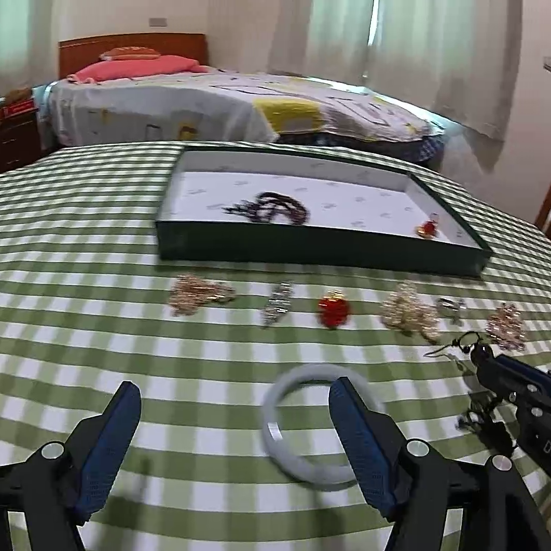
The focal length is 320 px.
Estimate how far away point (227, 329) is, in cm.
20.1
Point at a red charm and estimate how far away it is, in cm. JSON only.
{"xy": [333, 309], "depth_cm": 20.5}
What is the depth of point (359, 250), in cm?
24.7
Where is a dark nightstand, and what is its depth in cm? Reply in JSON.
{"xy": [11, 142], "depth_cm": 146.1}
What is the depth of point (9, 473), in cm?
6.2
